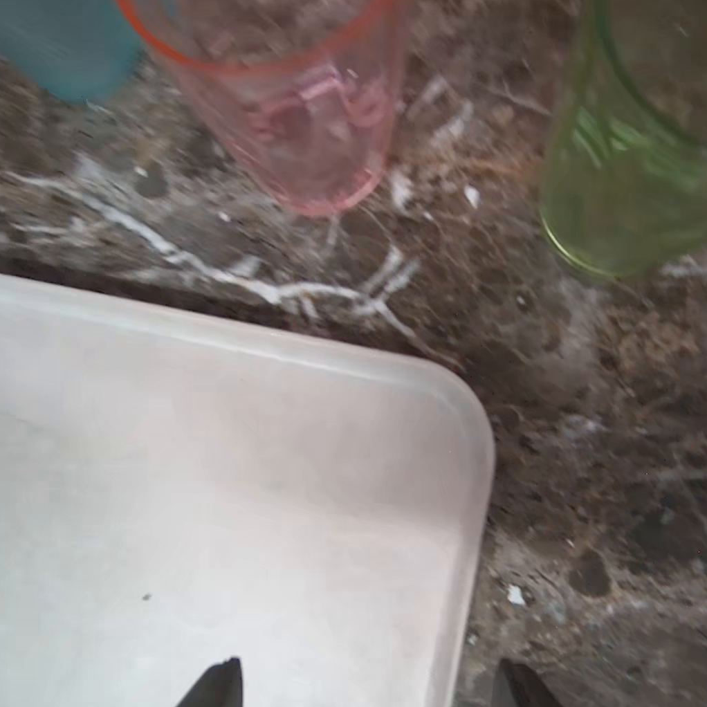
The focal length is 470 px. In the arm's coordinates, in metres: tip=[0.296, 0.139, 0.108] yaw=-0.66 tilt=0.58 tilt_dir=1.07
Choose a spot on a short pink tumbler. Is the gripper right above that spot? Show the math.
Short pink tumbler: at (289, 78)
Where the gripper would land: (382, 583)
Error right in the image ≈ -0.019 m
Error up in the image ≈ 0.135 m
Image right, in the arm's axes = (cos(yaw), sin(yaw)) = (cos(-0.66), sin(-0.66)) = (0.790, -0.613)
Image up, in the arm's axes = (-sin(yaw), cos(yaw)) = (0.613, 0.790)
Move = error right × image right + error up × image up = -0.019 × (0.790, -0.613) + 0.135 × (0.613, 0.790) = (0.068, 0.118) m
Target = tip + move = (0.296, 0.139) + (0.068, 0.118) = (0.364, 0.257) m
Distance to move = √(0.068² + 0.118²) = 0.136 m
Lined up (within 0.02 m)? 0.136 ≥ 0.02, so no
